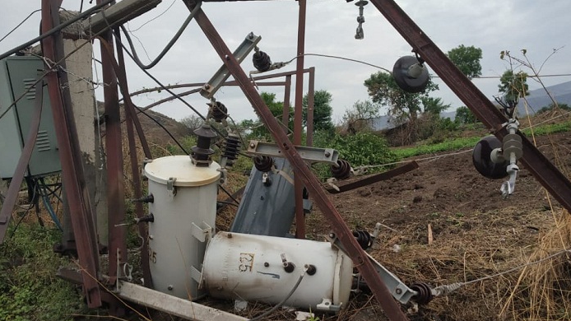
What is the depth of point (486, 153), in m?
2.596
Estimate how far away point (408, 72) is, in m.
2.839
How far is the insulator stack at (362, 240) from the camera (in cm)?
350.5
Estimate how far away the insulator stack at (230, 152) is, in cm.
402.3
